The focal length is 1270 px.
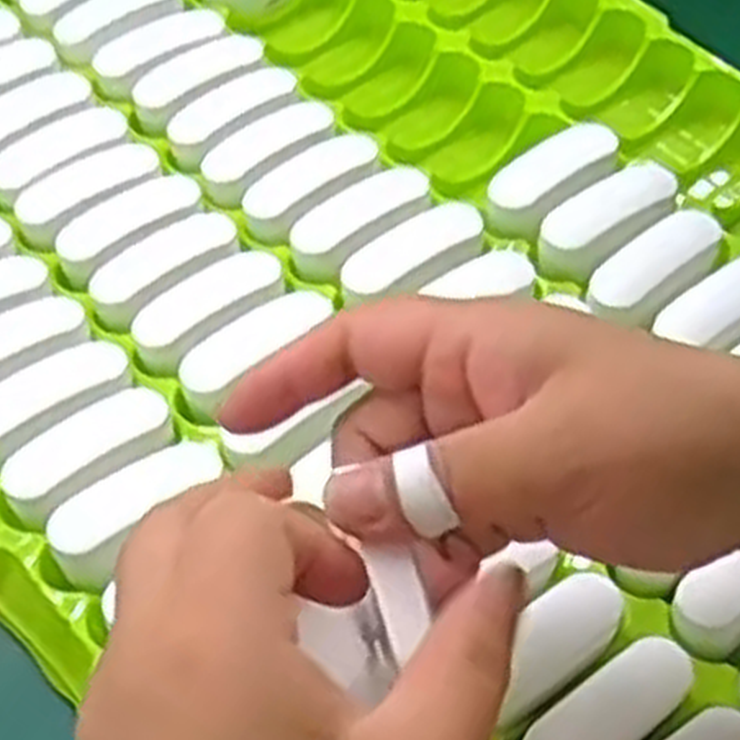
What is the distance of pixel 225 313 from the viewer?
502 millimetres

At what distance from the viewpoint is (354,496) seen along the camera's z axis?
0.312 meters

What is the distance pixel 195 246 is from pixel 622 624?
23.0cm

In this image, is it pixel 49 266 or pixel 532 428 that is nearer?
pixel 532 428

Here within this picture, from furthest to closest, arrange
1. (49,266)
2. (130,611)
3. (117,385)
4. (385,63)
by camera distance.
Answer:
(385,63) > (49,266) > (117,385) > (130,611)

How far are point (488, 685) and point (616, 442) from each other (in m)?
0.064

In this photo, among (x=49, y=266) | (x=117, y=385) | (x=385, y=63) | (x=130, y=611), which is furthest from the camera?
(x=385, y=63)

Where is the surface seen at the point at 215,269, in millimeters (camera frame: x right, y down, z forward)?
(-61, -38, 512)

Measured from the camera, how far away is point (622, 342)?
1.045 feet

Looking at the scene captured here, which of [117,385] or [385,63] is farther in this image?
[385,63]

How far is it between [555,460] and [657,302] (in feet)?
0.707

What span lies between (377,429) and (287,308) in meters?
0.150

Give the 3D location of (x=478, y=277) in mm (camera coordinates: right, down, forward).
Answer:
(44, -36, 515)

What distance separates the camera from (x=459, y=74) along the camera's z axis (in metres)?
0.609

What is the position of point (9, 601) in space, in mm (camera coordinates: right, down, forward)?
(-128, 83, 449)

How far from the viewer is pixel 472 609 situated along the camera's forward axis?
0.951ft

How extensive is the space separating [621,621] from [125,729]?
0.667 feet

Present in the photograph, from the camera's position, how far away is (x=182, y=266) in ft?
1.690

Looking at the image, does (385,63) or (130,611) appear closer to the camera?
(130,611)

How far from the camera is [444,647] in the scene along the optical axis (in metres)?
0.281

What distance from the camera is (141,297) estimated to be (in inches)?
19.73

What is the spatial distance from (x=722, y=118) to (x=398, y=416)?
12.39 inches

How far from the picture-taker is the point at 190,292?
1.655ft
